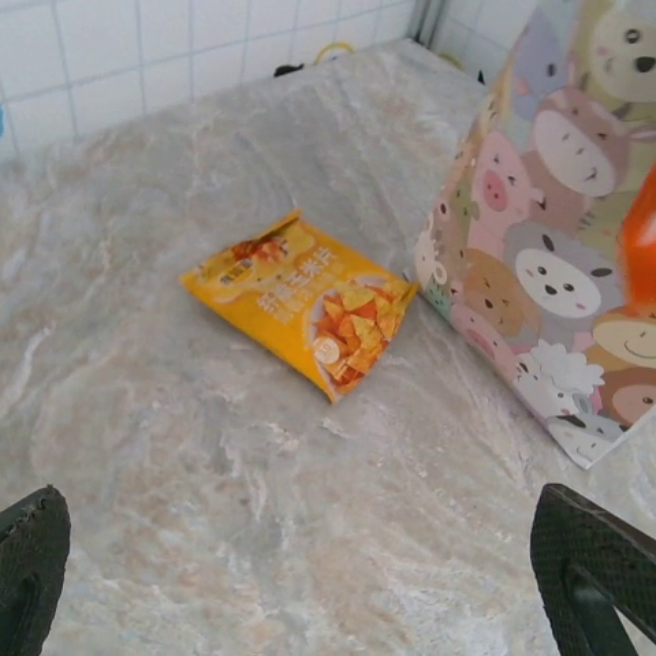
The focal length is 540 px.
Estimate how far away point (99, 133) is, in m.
0.531
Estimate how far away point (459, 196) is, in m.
0.356
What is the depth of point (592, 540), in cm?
7.6
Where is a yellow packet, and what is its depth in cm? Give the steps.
Position in the image: (315, 301)
Edge pixels: (241, 242), (383, 350)
Apparent size = √((383 - 241)² + (350 - 242)²) = 178 px
Physical size ≈ 14.3 cm
Depth = focal length · physical size / apparent size = 540 · 14.3 / 178 = 43.4 cm
